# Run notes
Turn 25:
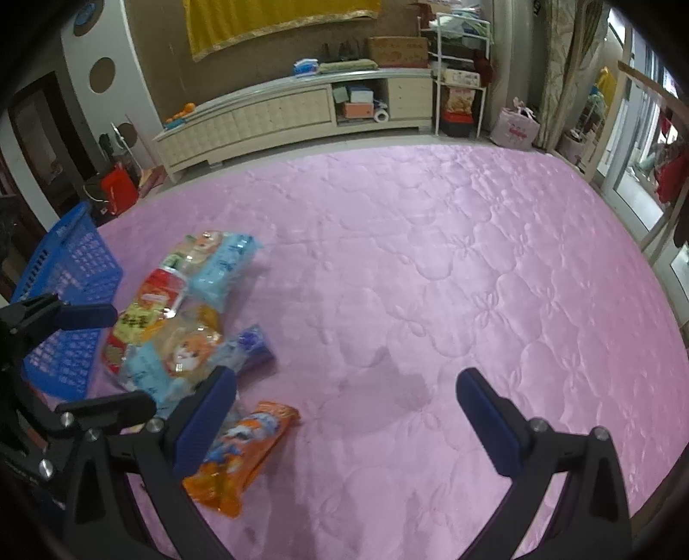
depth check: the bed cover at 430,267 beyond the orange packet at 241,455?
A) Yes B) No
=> A) Yes
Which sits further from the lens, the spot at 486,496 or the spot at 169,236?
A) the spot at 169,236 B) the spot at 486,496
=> A) the spot at 169,236
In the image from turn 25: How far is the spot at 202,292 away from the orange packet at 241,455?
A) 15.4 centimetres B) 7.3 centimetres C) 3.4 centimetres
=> A) 15.4 centimetres
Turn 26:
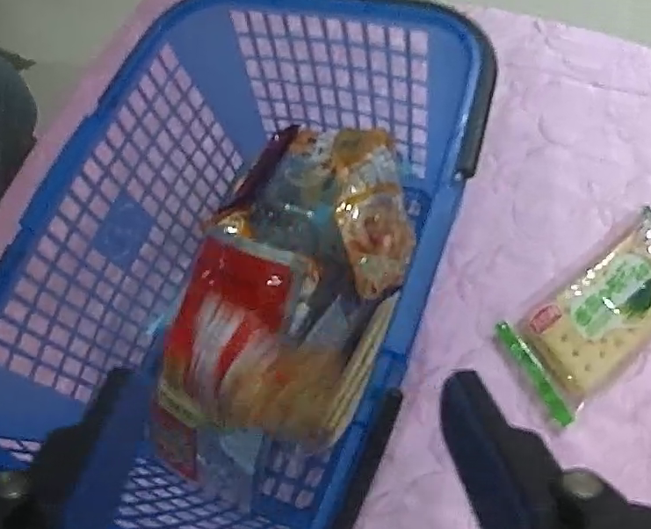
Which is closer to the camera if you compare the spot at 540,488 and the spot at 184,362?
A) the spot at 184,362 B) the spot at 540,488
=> B) the spot at 540,488
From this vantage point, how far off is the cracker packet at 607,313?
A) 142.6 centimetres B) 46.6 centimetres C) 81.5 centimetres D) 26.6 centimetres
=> D) 26.6 centimetres
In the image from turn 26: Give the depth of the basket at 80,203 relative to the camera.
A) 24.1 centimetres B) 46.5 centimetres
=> A) 24.1 centimetres
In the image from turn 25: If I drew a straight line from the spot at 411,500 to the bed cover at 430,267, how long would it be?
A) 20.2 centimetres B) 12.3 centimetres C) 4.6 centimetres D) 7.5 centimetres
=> A) 20.2 centimetres
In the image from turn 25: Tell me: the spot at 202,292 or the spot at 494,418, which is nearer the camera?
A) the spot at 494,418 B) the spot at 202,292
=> A) the spot at 494,418
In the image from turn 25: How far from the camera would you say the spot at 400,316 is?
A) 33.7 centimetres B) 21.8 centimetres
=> B) 21.8 centimetres
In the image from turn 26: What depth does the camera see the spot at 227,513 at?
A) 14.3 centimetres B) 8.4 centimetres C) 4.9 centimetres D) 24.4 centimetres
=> D) 24.4 centimetres
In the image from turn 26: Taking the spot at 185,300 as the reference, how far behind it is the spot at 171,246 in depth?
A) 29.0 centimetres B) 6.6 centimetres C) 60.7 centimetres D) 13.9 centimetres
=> B) 6.6 centimetres
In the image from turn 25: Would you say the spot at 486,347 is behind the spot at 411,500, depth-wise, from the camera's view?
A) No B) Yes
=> B) Yes
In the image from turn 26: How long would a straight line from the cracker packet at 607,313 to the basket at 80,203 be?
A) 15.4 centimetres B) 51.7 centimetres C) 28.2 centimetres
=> C) 28.2 centimetres
